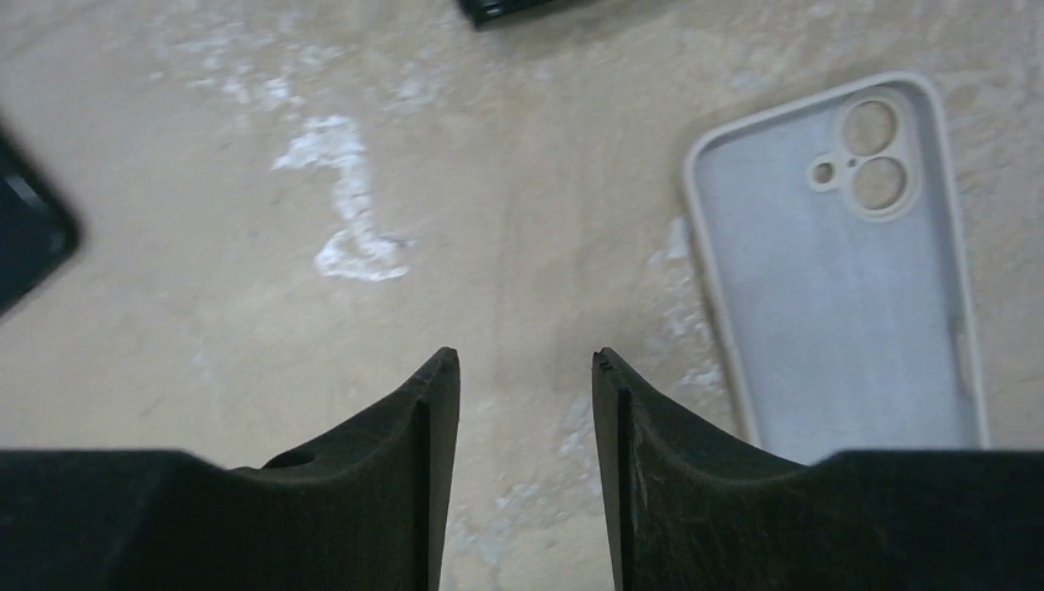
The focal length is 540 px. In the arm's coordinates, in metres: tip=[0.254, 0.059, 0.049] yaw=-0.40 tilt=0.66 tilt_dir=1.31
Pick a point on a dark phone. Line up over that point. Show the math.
Dark phone: at (37, 228)
Spot straight below the gripper: (540, 316)
Gap right in the picture ~ -0.183 m
Gap up in the picture ~ 0.031 m
Picture right, in the arm's axes = (cos(yaw), sin(yaw)) = (cos(-0.40), sin(-0.40)) = (0.921, -0.389)
Picture up, in the arm's axes = (-sin(yaw), cos(yaw)) = (0.389, 0.921)
Move = gap right * picture right + gap up * picture up = -0.183 * (0.921, -0.389) + 0.031 * (0.389, 0.921) = (-0.156, 0.100) m
Goal = tip + move = (0.254, 0.059) + (-0.156, 0.100) = (0.098, 0.159) m
Distance to move = sqrt((-0.156)**2 + 0.100**2) = 0.185 m
Lined up to begin with (within 0.02 m)? 0.185 >= 0.02, so no
